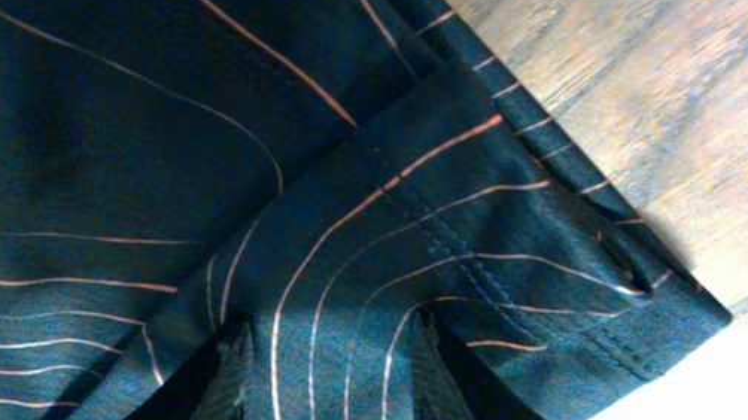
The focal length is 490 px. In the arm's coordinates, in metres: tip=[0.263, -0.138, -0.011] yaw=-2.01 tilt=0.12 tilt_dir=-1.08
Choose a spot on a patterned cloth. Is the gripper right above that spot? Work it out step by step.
Patterned cloth: pixel (224, 188)
Where the gripper would land: (325, 334)
Error right in the picture ≈ -0.018 m
Error up in the picture ≈ 0.031 m
Picture right, in the arm's axes = (cos(yaw), sin(yaw)) = (cos(-2.01), sin(-2.01)) = (-0.425, -0.905)
Picture up, in the arm's axes = (-sin(yaw), cos(yaw)) = (0.905, -0.425)
Move = error right · picture right + error up · picture up = -0.018 · (-0.425, -0.905) + 0.031 · (0.905, -0.425) = (0.036, 0.003) m
Goal = tip + move = (0.263, -0.138) + (0.036, 0.003) = (0.299, -0.135) m
Distance to move = √(0.036² + 0.003²) = 0.036 m
Lined up (within 0.02 m)? 0.036 ≥ 0.02, so no
